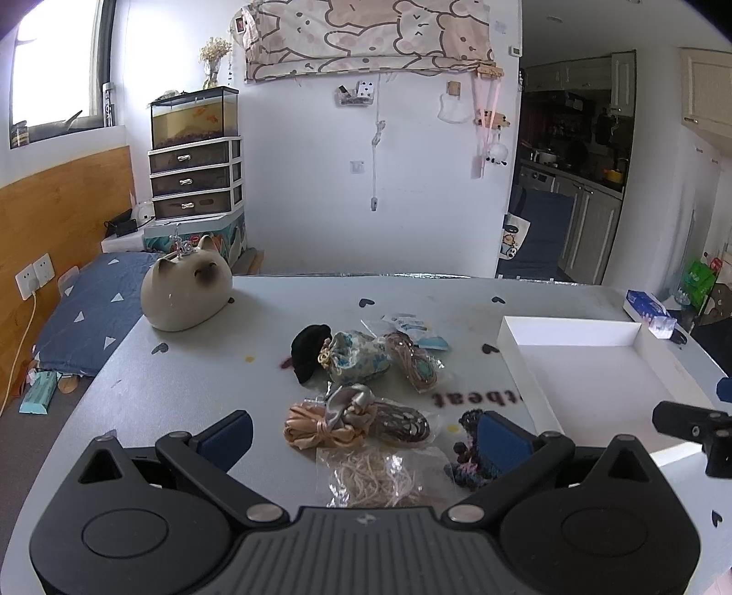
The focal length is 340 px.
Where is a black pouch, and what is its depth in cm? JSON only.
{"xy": [311, 350], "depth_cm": 42.1}
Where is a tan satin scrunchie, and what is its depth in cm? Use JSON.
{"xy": [316, 428], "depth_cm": 32.2}
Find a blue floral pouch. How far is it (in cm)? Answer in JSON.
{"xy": [359, 357], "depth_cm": 39.6}
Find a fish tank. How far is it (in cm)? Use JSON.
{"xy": [195, 121], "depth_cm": 93.0}
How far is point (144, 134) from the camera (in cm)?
104.2
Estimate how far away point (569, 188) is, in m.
2.186
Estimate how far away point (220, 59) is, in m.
0.877
